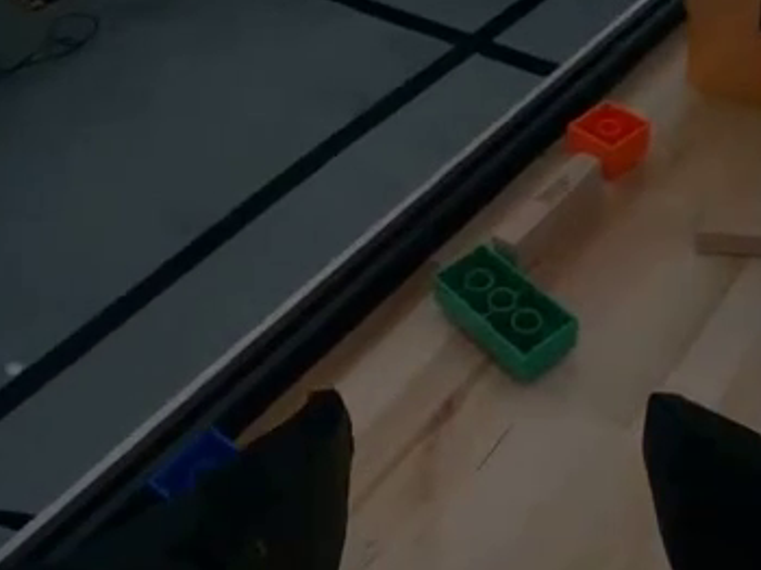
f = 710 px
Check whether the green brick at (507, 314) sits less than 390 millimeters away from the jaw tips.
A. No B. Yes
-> B. Yes
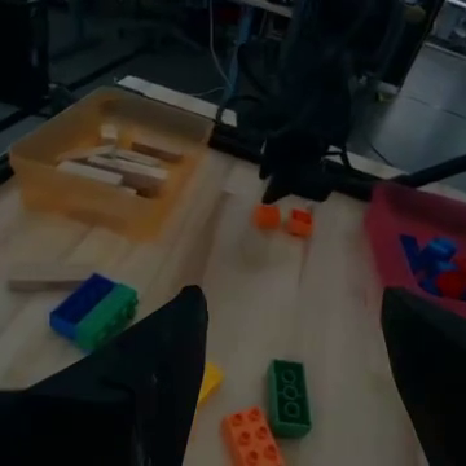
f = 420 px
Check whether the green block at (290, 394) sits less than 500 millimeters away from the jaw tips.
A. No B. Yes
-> B. Yes
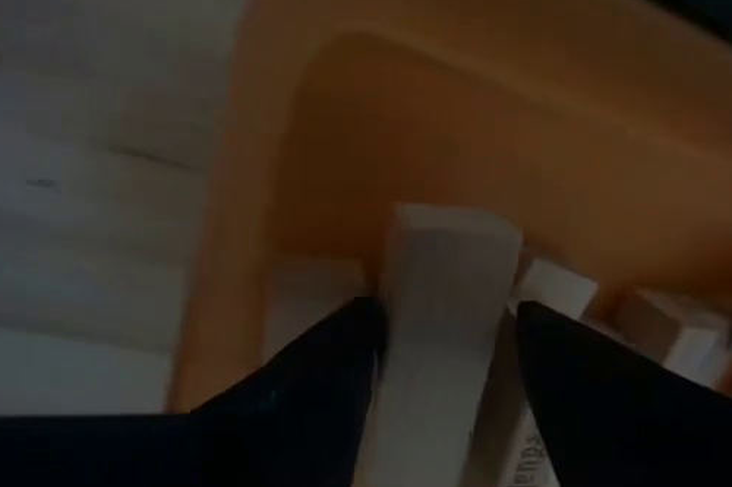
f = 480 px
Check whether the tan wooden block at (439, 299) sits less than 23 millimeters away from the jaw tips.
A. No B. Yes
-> B. Yes
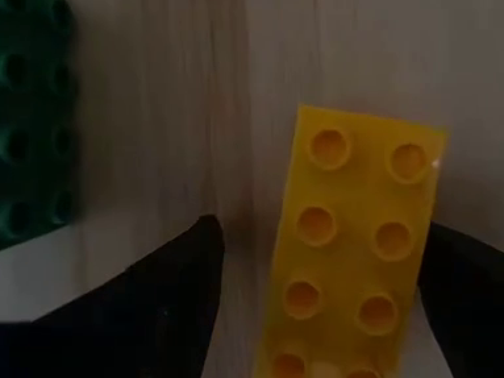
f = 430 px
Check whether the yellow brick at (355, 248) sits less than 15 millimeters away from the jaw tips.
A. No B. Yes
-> A. No
